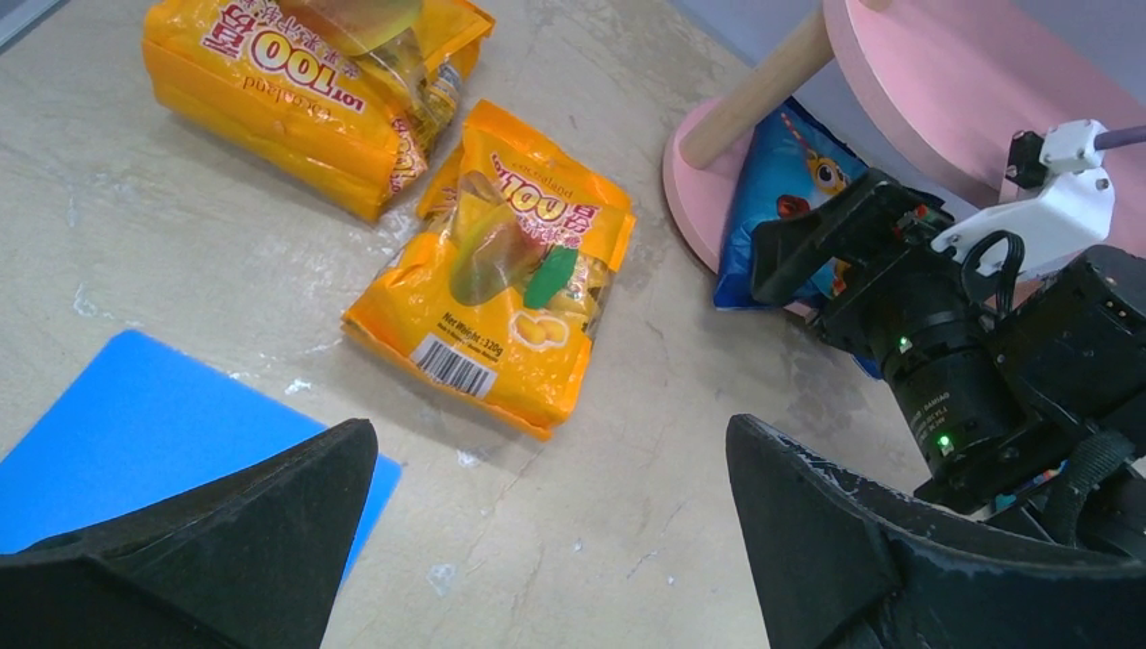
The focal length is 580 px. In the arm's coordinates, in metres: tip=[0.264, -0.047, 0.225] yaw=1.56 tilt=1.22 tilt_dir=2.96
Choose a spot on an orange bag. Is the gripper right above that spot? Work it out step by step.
Orange bag: at (523, 242)
Spot straight below the gripper: (408, 489)
Error right in the image ≈ 0.040 m
Error up in the image ≈ 0.134 m
Image right, in the arm's axes = (cos(yaw), sin(yaw)) = (cos(1.56), sin(1.56)) = (0.011, 1.000)
Image up, in the arm's axes = (-sin(yaw), cos(yaw)) = (-1.000, 0.011)
Move = error right * image right + error up * image up = 0.040 * (0.011, 1.000) + 0.134 * (-1.000, 0.011) = (-0.134, 0.041) m
Goal = tip + move = (0.264, -0.047) + (-0.134, 0.041) = (0.130, -0.006) m
Distance to move = sqrt((-0.134)^2 + 0.041^2) = 0.140 m
Lined up (within 0.02 m)? 0.140 >= 0.02, so no
